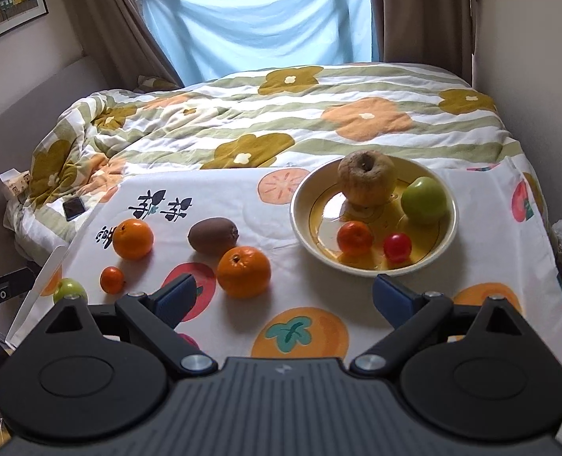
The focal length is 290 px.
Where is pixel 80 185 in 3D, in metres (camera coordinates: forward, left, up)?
(0.954, 0.782, 0.153)

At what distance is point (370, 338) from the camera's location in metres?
0.263

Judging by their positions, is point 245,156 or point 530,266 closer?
point 530,266

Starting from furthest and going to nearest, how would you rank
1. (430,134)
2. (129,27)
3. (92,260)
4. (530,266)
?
(129,27), (430,134), (92,260), (530,266)

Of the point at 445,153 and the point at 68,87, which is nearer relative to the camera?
the point at 445,153

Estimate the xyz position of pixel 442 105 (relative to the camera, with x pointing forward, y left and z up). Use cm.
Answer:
(85.2, -56.3, 41.7)

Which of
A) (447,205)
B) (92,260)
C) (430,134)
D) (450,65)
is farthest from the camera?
(450,65)

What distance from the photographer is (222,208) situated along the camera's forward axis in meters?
0.428

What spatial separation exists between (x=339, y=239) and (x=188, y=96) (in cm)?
119.3

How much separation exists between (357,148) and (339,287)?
0.560m

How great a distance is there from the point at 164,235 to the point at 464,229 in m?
0.410

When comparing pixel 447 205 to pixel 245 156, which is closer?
pixel 447 205

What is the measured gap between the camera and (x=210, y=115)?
108.9 cm

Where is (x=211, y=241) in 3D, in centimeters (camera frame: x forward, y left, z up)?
(35.2, 8.4, -1.7)

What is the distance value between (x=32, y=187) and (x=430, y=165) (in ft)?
4.647

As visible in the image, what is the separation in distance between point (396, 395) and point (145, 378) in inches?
1.98

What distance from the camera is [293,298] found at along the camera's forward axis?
31.1 cm

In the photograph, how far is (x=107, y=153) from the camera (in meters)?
1.063

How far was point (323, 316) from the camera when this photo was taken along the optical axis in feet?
0.949

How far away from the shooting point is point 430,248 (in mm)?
303

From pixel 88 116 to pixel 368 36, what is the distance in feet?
4.850

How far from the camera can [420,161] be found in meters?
0.679

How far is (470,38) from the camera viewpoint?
97.5cm
